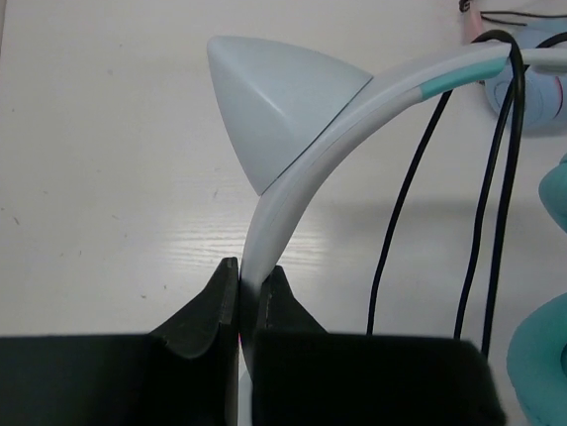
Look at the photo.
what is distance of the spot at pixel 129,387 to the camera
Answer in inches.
1.4 inches
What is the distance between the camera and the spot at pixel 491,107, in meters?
0.372 meters
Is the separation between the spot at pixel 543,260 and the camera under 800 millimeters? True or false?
true
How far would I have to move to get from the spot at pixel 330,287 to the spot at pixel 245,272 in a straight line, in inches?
10.3 inches
